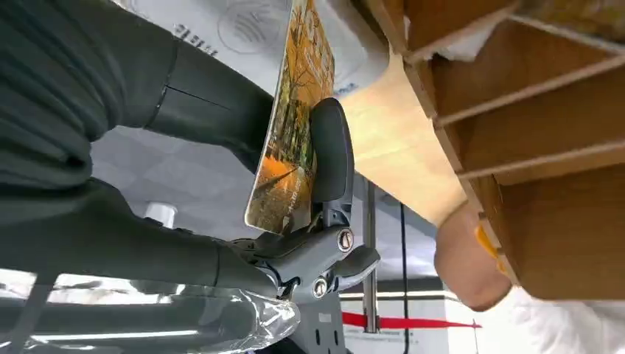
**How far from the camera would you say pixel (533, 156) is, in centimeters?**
about 11.5 cm

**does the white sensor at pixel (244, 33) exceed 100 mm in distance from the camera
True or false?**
true

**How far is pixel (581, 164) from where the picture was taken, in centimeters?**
about 16.2 cm

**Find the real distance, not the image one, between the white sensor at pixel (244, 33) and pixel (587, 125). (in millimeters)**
about 155 mm

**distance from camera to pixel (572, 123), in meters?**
about 0.113 m

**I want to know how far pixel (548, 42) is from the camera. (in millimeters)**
about 101 mm

